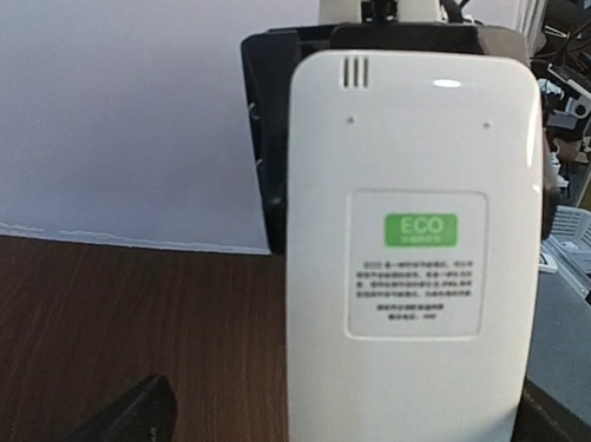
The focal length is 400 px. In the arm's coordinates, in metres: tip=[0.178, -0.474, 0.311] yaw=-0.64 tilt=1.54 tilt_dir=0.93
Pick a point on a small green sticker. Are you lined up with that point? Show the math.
Small green sticker: pixel (407, 230)
Spot straight below the gripper: (336, 403)
Error right in the picture: about 0.006 m
Error up in the picture: about 0.004 m
Picture right, in the arm's axes = (cos(yaw), sin(yaw)) = (cos(-0.64), sin(-0.64)) = (0.802, -0.597)
Picture up, in the arm's axes = (-sin(yaw), cos(yaw)) = (0.597, 0.802)
Move = error right * picture right + error up * picture up = 0.006 * (0.802, -0.597) + 0.004 * (0.597, 0.802) = (0.007, 0.000) m
Target = tip + move = (0.178, -0.474) + (0.007, 0.000) = (0.185, -0.474) m
Distance to move = sqrt(0.007^2 + 0.000^2) = 0.007 m
Lined up (within 0.02 m)? 0.007 < 0.02, so yes
